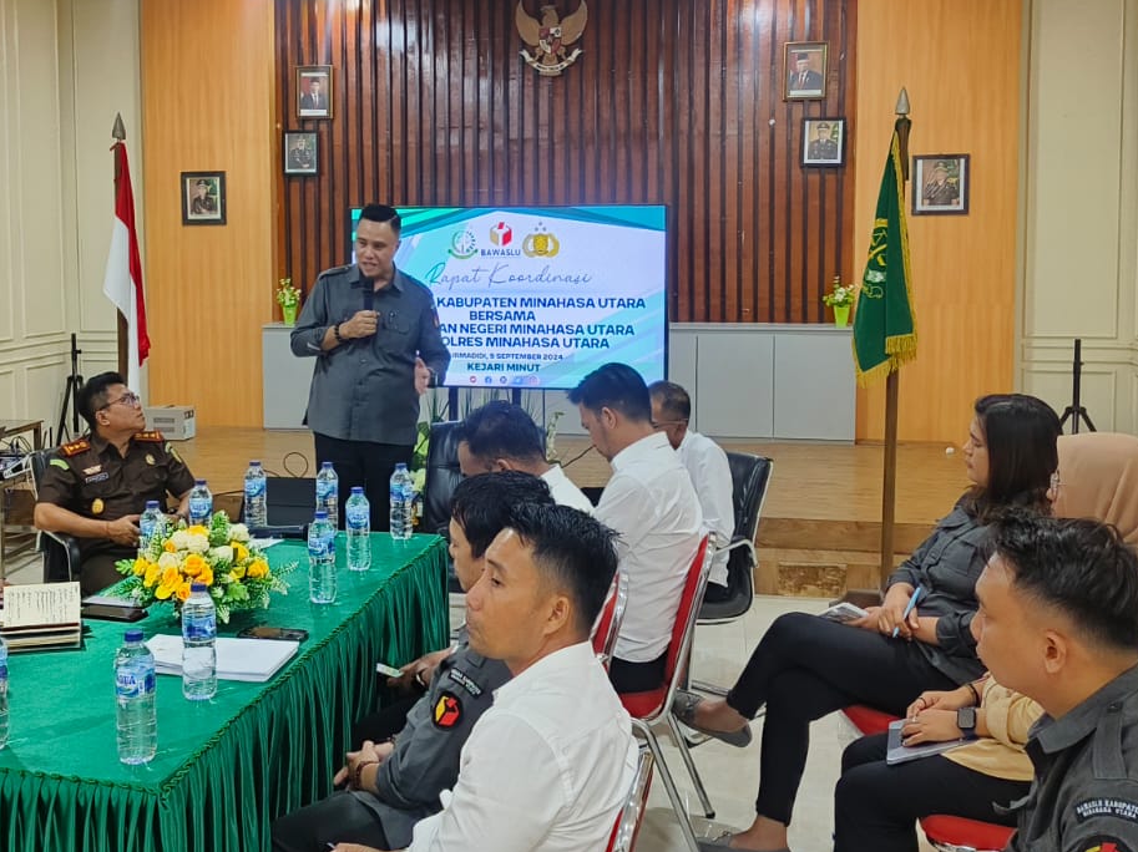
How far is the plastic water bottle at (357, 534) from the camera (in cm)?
368.6
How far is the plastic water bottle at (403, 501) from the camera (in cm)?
410.5
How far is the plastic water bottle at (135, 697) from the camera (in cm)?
216.4
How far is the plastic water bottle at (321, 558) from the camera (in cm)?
331.1
